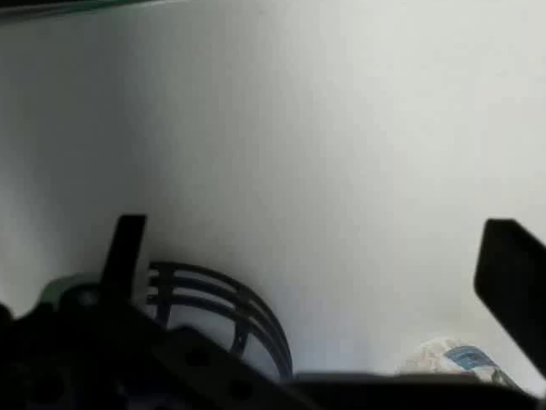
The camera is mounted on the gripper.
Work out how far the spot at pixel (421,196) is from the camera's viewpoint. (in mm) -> 370 millimetres.
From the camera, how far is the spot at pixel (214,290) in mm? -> 361 millimetres.
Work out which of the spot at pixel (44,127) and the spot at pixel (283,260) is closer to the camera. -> The spot at pixel (44,127).
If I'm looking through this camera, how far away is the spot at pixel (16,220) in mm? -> 323 millimetres.
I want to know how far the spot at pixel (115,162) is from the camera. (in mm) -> 322 millimetres.
